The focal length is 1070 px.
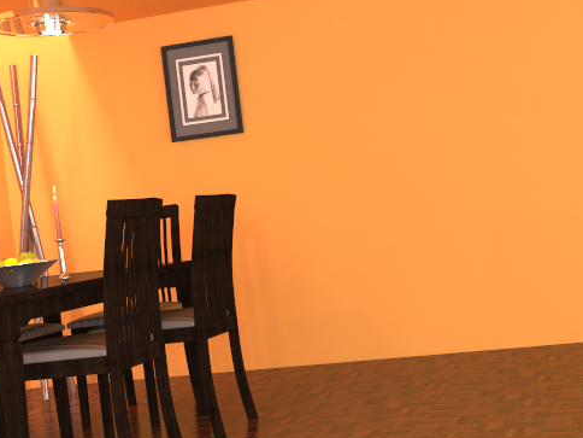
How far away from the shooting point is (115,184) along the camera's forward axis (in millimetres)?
5270

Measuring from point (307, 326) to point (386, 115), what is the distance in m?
1.04

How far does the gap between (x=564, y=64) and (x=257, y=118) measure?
1.44 m

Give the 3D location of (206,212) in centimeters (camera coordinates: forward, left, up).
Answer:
(360, 28, 2)

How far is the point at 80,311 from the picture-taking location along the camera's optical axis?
5362 mm

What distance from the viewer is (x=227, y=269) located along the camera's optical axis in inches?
150

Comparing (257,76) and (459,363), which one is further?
(257,76)

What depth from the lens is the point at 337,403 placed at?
390 centimetres

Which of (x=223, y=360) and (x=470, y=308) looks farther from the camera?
(x=223, y=360)

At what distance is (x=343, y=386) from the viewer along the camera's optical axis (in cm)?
425

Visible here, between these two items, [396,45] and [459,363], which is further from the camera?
[396,45]

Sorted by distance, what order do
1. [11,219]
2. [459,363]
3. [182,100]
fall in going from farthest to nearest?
[11,219] > [182,100] > [459,363]

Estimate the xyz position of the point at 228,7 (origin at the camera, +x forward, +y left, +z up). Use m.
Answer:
(5.04, 0.29, 0.99)

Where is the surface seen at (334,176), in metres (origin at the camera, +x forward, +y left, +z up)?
(4.91, -0.20, 0.19)

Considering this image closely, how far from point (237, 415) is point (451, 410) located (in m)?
0.85

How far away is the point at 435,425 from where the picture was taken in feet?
10.8

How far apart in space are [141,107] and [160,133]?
0.52ft

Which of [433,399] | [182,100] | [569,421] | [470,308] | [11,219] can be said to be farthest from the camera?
[11,219]

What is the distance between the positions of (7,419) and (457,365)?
6.74 feet

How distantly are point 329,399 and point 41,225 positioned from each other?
6.77ft

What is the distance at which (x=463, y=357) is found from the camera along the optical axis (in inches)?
180

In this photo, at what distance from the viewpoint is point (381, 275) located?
485 cm

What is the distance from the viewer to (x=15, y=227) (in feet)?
17.9
